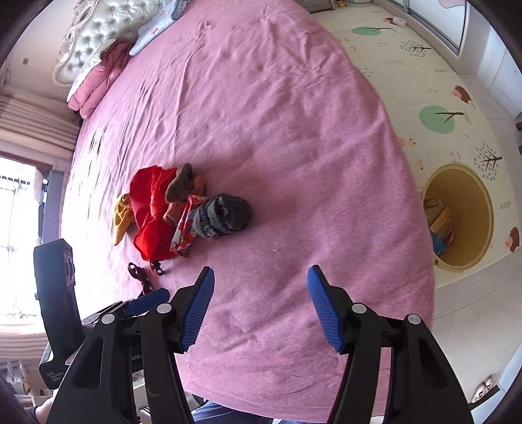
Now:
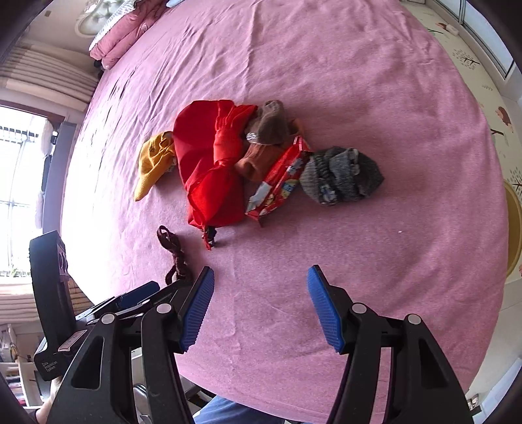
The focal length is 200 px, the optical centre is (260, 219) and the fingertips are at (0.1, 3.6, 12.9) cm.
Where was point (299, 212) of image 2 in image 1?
[206, 244]
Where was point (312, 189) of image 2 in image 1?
[198, 230]
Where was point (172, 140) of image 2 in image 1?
[129, 200]
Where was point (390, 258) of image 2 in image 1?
[269, 271]
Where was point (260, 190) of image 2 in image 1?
[176, 234]
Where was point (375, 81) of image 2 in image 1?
[259, 123]
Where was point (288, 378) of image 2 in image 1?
[223, 370]
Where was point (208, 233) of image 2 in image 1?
[154, 265]
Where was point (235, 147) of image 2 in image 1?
[162, 205]
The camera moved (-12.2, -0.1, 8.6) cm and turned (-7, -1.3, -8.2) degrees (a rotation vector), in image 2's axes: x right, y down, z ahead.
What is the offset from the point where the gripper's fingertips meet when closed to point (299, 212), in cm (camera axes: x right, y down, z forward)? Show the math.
Match in image 1: (206, 244)
Lens distortion: small
With the camera's turn undone = (206, 244) rotated by (7, 1.3, 8.2) degrees = (210, 212)
Parallax in x = 210 - 299 = -89 px
Pixels from centre = 210 - 260 = -50 px
Depth = (focal length × move right - pixels from centre × move ahead) / parallax = (200 × (-12.2) - (-50) × 8.6) / (-89) = (-2440 - (-430)) / (-89) = -2010 / (-89) = 22.6 cm
Right of the camera = (x - centre x) × depth / focal length = (299 - 260) × 22.6 / 200 = 4.4 cm
Down from the camera = (y - centre y) × depth / focal length = (212 - 219) × 22.6 / 200 = -0.8 cm
Offset = (right, down, depth) - fingertips = (4.4, -0.8, 22.6) - (0.1, 3.6, 12.9) = (4.3, -4.4, 9.7) cm
Would the fingertips close on that exact spot? no
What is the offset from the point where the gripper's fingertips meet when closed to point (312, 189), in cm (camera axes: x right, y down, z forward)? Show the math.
Match in image 1: (198, 230)
Lens distortion: small
With the camera's turn undone = (198, 230) rotated by (7, 1.3, 8.2) degrees = (204, 197)
Parallax in x = 204 - 312 = -108 px
Pixels from centre = 204 - 260 = -56 px
Depth = (focal length × move right - pixels from centre × move ahead) / parallax = (200 × (-12.2) - (-56) × 8.6) / (-108) = (-2440 - (-481.6)) / (-108) = -1958.4 / (-108) = 18.1 cm
Right of the camera ≈ 4.9 cm
Down from the camera ≈ -2.8 cm
Offset = (right, down, depth) - fingertips = (4.9, -2.8, 18.1) - (0.1, 3.6, 12.9) = (4.8, -6.4, 5.2) cm
Would the fingertips close on that exact spot? no
